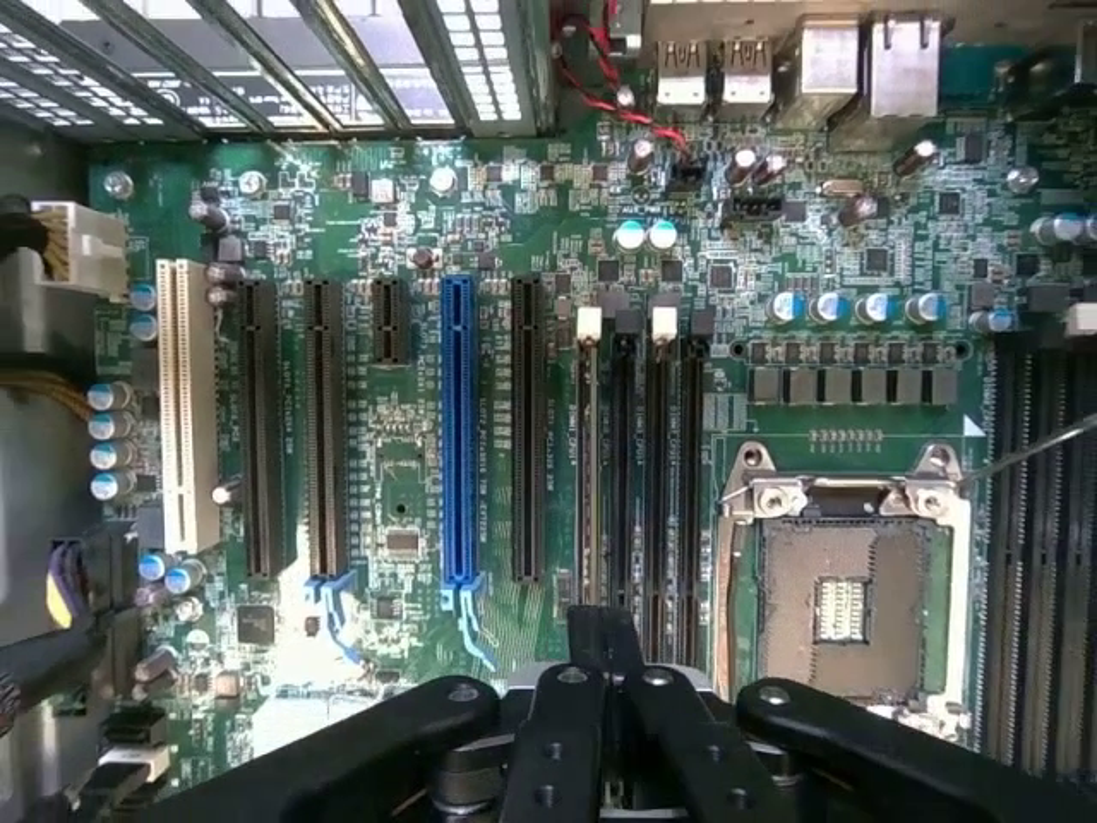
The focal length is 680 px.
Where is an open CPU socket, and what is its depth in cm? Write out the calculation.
Position in the image: (851, 600)
Endpoints: (714, 581), (967, 584)
Apparent span = √((967 - 714)² + (584 - 581)²) = 253 px
True span ≈ 7.7 cm
Depth = focal length · true span / apparent span = 680 · 7.7 / 253 = 20.7 cm
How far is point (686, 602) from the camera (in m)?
0.20
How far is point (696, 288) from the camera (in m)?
0.20
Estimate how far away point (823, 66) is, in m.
0.17
